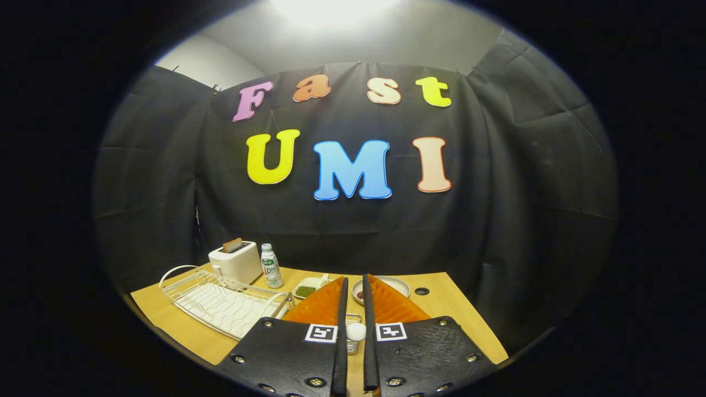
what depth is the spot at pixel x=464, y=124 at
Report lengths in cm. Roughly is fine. Around 73 cm.
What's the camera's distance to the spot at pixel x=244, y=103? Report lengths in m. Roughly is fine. About 0.76 m from the camera.
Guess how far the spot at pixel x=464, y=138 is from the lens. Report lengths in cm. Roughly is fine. I'd estimate 74 cm.
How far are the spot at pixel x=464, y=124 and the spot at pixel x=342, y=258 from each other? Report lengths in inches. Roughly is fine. ~39 in
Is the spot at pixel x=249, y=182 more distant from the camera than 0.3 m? yep
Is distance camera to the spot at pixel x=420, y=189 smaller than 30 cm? nope
